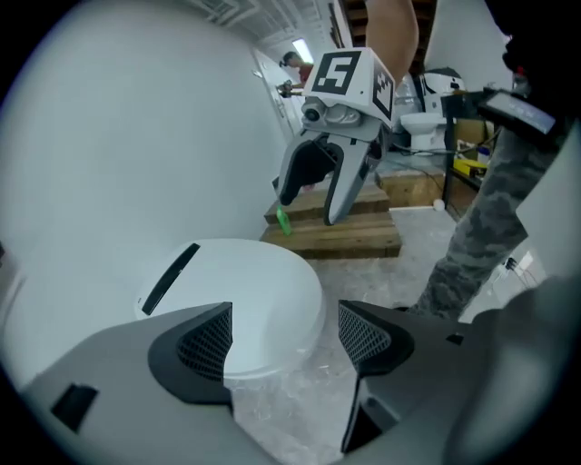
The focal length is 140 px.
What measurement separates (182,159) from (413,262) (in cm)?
148.5

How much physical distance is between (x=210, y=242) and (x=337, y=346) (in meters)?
0.699

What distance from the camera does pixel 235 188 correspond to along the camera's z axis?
0.984 metres

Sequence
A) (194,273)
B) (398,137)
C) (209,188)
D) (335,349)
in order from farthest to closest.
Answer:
(398,137)
(209,188)
(335,349)
(194,273)

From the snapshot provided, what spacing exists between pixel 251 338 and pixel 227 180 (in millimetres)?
990

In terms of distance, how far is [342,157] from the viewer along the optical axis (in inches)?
4.69

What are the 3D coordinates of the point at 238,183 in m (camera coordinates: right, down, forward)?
(-0.416, -0.400, 1.006)

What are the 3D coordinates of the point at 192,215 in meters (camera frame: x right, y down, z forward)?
(-0.558, -0.107, 0.679)

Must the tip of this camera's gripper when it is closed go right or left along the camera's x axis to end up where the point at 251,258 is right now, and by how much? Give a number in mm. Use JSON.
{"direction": "left", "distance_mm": 128}

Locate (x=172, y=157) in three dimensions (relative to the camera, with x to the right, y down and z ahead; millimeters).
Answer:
(-644, -418, 545)

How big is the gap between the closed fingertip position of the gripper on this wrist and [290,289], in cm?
19.9

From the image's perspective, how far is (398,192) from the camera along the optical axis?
3.109ft

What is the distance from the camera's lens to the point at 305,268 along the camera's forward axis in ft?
1.084

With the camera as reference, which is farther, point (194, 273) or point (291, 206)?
point (291, 206)

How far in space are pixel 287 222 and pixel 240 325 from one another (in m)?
0.890

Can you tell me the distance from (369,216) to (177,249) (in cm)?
120.0

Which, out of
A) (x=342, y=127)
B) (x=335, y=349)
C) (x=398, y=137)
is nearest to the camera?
(x=342, y=127)

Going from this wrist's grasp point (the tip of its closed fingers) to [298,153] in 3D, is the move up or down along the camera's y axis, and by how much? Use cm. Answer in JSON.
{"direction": "up", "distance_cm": 15.9}

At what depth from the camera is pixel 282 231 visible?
1.200 m

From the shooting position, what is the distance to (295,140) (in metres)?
0.160

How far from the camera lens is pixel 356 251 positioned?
80.3 cm

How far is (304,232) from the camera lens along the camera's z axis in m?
1.083

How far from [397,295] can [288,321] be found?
26.23 inches

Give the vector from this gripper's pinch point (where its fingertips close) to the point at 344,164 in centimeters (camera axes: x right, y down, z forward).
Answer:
(4.3, -12.0, 0.8)

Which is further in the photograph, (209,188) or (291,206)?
(291,206)

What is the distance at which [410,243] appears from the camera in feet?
2.475

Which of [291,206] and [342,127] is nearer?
[342,127]
